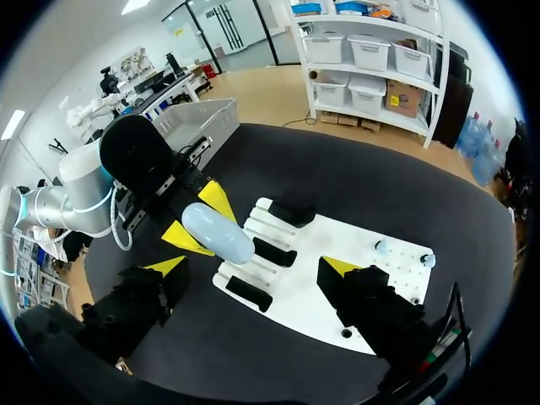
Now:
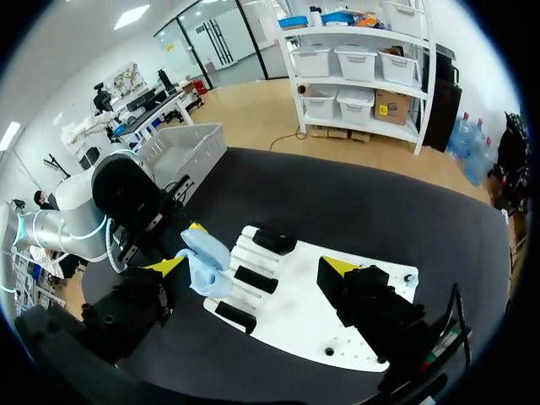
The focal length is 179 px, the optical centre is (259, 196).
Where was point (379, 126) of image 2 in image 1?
[389, 117]
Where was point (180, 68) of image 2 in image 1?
[189, 52]
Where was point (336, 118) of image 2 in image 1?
[347, 105]
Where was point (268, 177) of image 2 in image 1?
[283, 152]
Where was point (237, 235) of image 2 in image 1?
[251, 208]
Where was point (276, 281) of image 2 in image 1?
[294, 253]
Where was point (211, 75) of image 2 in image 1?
[220, 60]
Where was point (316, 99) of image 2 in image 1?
[328, 85]
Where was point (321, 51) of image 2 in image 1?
[334, 38]
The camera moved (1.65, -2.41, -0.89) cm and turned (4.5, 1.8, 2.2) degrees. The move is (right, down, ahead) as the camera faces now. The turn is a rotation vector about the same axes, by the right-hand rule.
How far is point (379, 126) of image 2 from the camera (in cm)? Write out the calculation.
Match in image 1: (389, 117)
Lens distortion: too large to triangulate
Depth by eye ≈ 119.0 cm
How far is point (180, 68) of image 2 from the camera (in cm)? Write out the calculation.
Match in image 1: (189, 52)
Lens distortion: too large to triangulate
Depth by eye ≈ 340.9 cm
